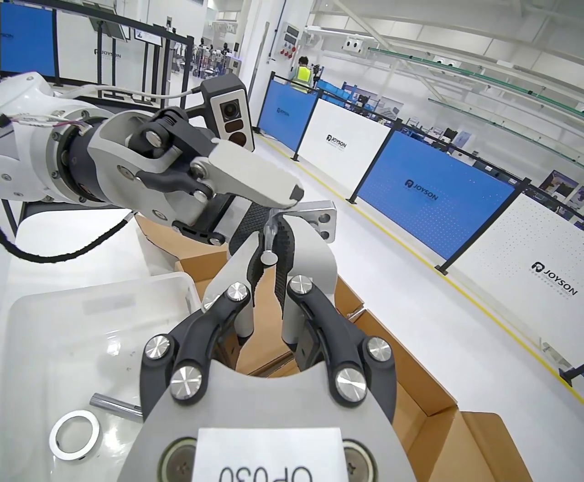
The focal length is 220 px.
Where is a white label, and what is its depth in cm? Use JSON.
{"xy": [228, 454], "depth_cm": 4.6}
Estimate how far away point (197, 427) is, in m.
0.051
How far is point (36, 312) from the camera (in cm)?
25.6
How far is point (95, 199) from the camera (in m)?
0.173
